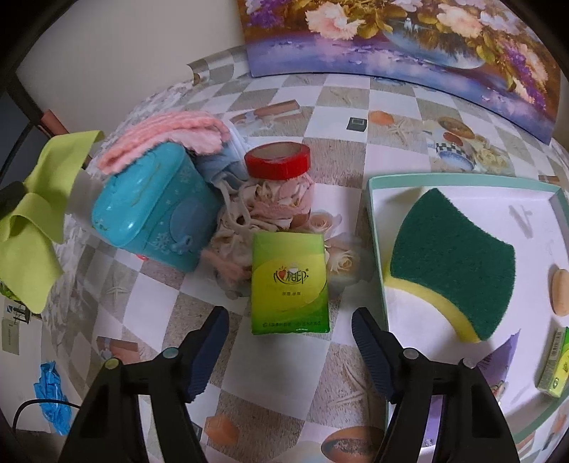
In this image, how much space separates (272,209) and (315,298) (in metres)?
0.070

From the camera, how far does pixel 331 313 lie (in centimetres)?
14.2

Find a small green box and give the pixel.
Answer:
(557, 363)

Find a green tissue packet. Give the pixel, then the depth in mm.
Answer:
(289, 283), 125 mm

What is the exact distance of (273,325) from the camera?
4.58 inches

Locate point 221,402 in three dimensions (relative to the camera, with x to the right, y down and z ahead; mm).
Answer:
(-51, 115, 132)

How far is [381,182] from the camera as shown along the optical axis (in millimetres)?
139

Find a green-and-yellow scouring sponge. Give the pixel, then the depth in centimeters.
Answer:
(452, 258), 10.6 centimeters

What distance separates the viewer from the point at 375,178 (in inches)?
5.33

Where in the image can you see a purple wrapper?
(498,356)

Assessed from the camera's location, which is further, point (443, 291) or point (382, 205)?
point (382, 205)

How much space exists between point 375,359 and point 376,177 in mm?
113

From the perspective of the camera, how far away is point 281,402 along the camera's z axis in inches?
4.92

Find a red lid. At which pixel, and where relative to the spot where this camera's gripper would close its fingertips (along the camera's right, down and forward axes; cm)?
(278,168), offset (-0.9, -10.1, 3.4)

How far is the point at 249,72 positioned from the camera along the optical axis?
1.040 feet

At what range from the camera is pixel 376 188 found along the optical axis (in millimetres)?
144

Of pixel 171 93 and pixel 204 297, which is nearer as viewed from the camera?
pixel 204 297

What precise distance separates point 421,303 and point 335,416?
0.317 feet

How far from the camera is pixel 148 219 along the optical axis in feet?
0.366

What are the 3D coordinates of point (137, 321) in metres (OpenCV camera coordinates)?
(-0.149, 0.070, 0.171)

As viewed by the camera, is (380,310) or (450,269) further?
(380,310)

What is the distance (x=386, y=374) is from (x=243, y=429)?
0.123 meters
